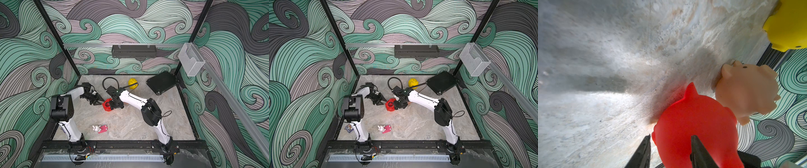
the peach-pink piggy bank seen at (746,89) left or right of hand: right
fingers to the peach-pink piggy bank seen at (746,89) forward along the approach axis: 94 mm
